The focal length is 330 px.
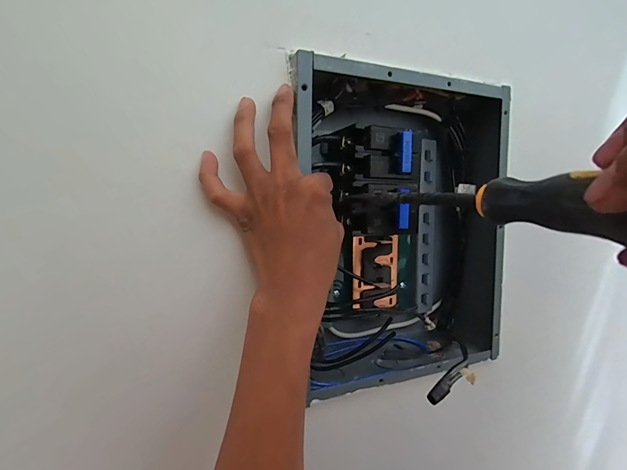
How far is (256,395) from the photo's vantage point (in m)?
0.198

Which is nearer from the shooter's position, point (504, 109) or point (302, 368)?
point (302, 368)

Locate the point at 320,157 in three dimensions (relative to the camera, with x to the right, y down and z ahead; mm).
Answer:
(6, -80, 342)

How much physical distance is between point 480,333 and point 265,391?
346 millimetres

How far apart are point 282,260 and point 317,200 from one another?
0.159 feet

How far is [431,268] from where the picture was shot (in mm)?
417

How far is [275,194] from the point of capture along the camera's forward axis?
0.236 meters

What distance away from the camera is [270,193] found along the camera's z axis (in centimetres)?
23.8

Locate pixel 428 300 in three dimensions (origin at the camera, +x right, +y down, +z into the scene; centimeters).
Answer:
(14.3, 8.3, 42.1)

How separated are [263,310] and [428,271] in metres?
0.260

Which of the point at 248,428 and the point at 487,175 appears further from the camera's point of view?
the point at 487,175

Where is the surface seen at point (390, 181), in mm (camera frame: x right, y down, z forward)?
(70, -49, 305)

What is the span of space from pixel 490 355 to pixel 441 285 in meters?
0.095

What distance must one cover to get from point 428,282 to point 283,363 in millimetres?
266

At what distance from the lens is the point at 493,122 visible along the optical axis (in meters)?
0.368

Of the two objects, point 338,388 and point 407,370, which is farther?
point 407,370

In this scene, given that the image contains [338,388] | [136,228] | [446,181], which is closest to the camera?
[136,228]

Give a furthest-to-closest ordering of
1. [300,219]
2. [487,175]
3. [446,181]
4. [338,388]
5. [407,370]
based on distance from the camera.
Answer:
[446,181], [487,175], [407,370], [338,388], [300,219]

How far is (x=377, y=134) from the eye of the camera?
0.293 meters

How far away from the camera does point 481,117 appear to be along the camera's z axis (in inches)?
14.72

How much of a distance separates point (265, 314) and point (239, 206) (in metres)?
0.083

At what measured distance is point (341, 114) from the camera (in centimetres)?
34.6

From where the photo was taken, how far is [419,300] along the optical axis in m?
0.418
